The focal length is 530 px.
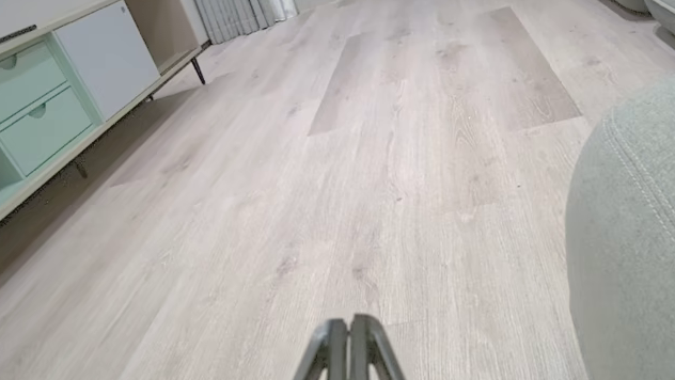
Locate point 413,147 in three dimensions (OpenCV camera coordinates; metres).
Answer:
(0.191, -0.102, 1.337)

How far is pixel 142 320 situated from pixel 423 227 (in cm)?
58.0

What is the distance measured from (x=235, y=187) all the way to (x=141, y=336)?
1.892 ft

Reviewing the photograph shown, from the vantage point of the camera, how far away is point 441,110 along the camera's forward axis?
149.8 centimetres

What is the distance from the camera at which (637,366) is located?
0.288 m

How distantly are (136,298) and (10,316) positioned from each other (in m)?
0.367

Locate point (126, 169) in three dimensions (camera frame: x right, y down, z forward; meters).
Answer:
(-0.759, -0.071, 1.938)

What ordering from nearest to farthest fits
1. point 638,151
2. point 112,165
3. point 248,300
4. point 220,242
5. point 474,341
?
point 638,151
point 474,341
point 248,300
point 220,242
point 112,165

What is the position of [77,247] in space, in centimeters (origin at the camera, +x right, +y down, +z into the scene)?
(-71.3, 15.9, 145.4)

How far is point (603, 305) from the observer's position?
35.1 cm

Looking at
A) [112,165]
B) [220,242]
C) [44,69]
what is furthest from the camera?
[112,165]

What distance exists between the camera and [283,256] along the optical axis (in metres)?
1.080

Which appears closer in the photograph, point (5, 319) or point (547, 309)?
point (547, 309)

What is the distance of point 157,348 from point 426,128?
866 mm

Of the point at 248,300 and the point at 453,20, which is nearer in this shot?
the point at 248,300

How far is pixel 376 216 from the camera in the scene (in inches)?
43.58

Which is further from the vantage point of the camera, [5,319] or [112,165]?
[112,165]

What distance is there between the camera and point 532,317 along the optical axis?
0.729 metres

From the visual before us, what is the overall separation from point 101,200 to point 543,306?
144.5 cm

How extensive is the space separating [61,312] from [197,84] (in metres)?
1.799

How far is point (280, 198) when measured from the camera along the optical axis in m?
1.327

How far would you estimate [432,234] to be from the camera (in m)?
0.985

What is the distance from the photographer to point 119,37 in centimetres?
204.0
